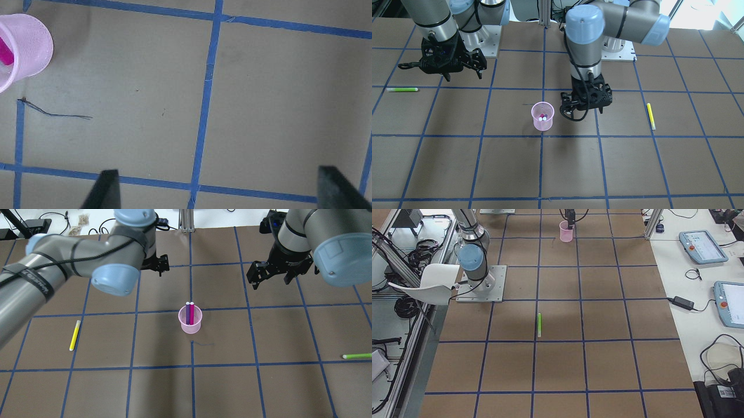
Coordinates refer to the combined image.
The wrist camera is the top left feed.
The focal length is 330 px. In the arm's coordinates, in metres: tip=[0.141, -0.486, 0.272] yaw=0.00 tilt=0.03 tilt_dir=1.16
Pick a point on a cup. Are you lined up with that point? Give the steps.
Cup: at (26, 53)
Where the gripper would land: (199, 83)
Gap right in the picture ≈ -0.187 m
Gap up in the picture ≈ 0.051 m
Picture right, in the arm's axes = (cos(yaw), sin(yaw)) = (cos(0.00), sin(0.00)) = (1.000, 0.000)
Picture up, in the arm's axes = (-sin(yaw), cos(yaw)) = (0.000, 1.000)
Move = gap right * picture right + gap up * picture up = -0.187 * (1.000, 0.000) + 0.051 * (0.000, 1.000) = (-0.187, 0.051) m
New position = tip + move = (0.141, -0.486) + (-0.187, 0.051) = (-0.046, -0.435) m
Length of the move = sqrt((-0.187)^2 + 0.051^2) = 0.194 m
Lined up (within 0.02 m)? 0.194 >= 0.02, so no
